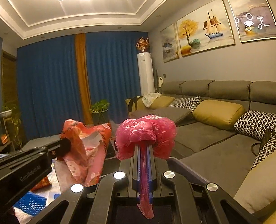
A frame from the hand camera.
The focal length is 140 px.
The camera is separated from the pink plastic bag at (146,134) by 0.13 meters.
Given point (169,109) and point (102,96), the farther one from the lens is point (102,96).
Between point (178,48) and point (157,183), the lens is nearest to point (157,183).
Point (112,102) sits 3.44 meters from the camera.
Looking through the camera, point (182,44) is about 2.32 meters away.
